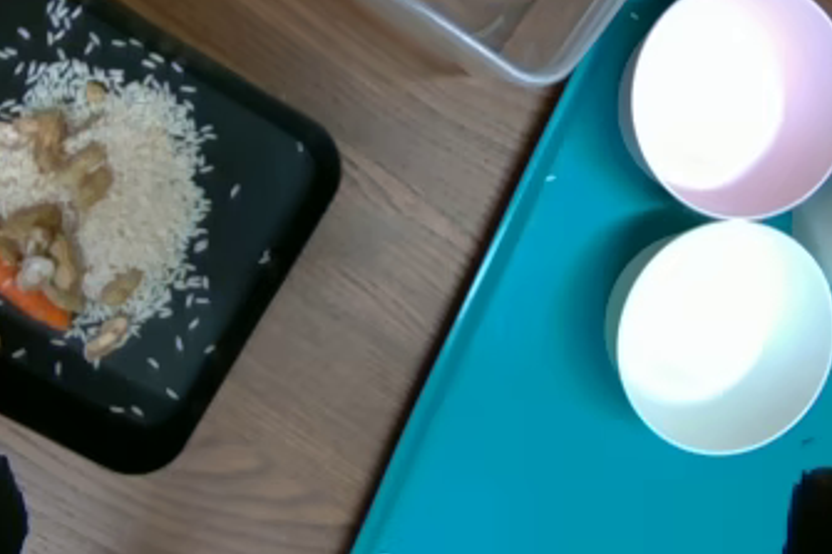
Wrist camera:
If the camera panned left, would the teal tray @ (562, 537)'s distance from the centre of the view grow? yes
If the image centre were the origin and the x-axis pointed right, would the teal tray @ (562, 537)'s x value be negative or positive? positive
